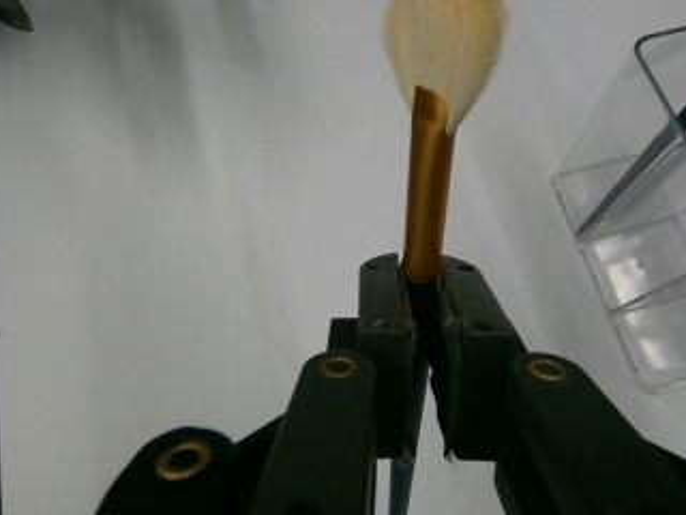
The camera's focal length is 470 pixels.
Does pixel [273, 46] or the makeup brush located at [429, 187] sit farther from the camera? pixel [273, 46]
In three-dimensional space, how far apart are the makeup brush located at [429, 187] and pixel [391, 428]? about 4.5 cm
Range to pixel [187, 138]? about 29.6 cm
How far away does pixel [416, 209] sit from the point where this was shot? about 9.2 cm
